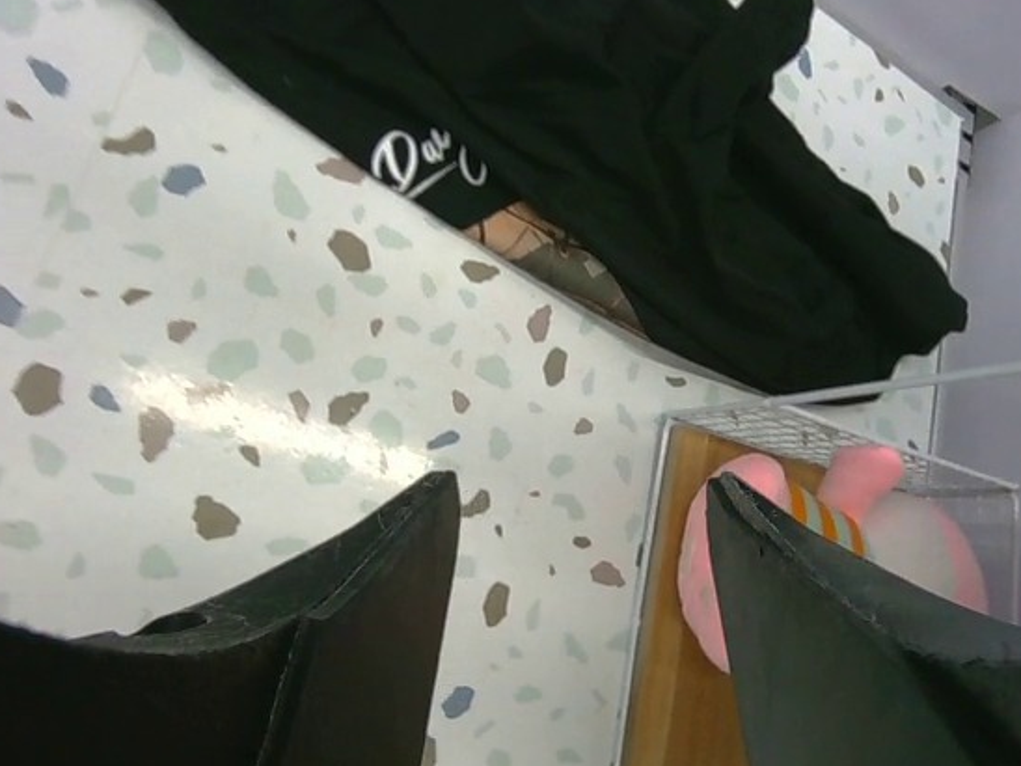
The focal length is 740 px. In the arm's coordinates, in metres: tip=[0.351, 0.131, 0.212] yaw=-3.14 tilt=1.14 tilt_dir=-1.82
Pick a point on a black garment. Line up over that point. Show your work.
Black garment: at (598, 71)
Spot straight below the gripper: (369, 519)
Offset right in the image ≈ 0.077 m
Offset up in the image ≈ 0.203 m
Image right, in the arm's axes = (cos(yaw), sin(yaw)) = (cos(-3.14), sin(-3.14)) = (-1.000, -0.002)
Image up, in the arm's axes = (-sin(yaw), cos(yaw)) = (0.002, -1.000)
Move = offset right · image right + offset up · image up = 0.077 · (-1.000, -0.002) + 0.203 · (0.002, -1.000) = (-0.077, -0.203) m
New position = tip + move = (0.351, 0.131) + (-0.077, -0.203) = (0.274, -0.072) m
Distance to move = √((-0.077)² + (-0.203)²) = 0.217 m
Already lined up (within 0.02 m)? 0.217 ≥ 0.02, so no
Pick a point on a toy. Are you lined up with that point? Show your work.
Toy: at (893, 528)
Spot straight below the gripper: (369, 519)
Offset right in the image ≈ 0.239 m
Offset up in the image ≈ -0.003 m
Image right, in the arm's axes = (cos(yaw), sin(yaw)) = (cos(-3.14), sin(-3.14)) = (-1.000, -0.002)
Image up, in the arm's axes = (-sin(yaw), cos(yaw)) = (0.002, -1.000)
Move = offset right · image right + offset up · image up = 0.239 · (-1.000, -0.002) + (-0.003) · (0.002, -1.000) = (-0.239, 0.003) m
New position = tip + move = (0.351, 0.131) + (-0.239, 0.003) = (0.112, 0.134) m
Distance to move = √((-0.239)² + 0.003²) = 0.239 m
Lined up (within 0.02 m)? 0.239 ≥ 0.02, so no
